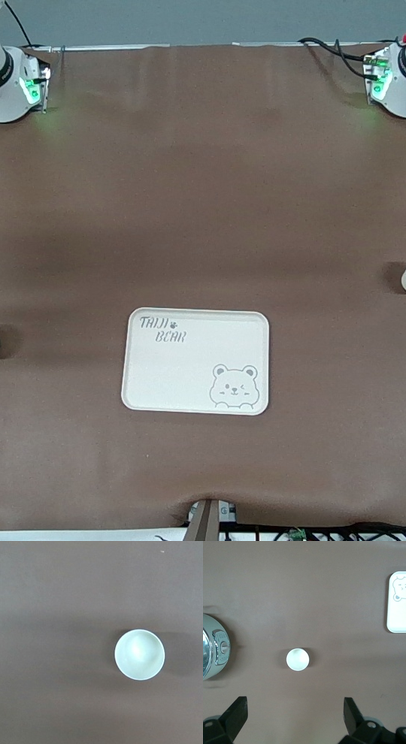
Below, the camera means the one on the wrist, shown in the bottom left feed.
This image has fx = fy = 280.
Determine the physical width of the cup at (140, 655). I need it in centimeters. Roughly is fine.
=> Roughly 8 cm.
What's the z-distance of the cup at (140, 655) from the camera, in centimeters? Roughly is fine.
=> Roughly 49 cm.
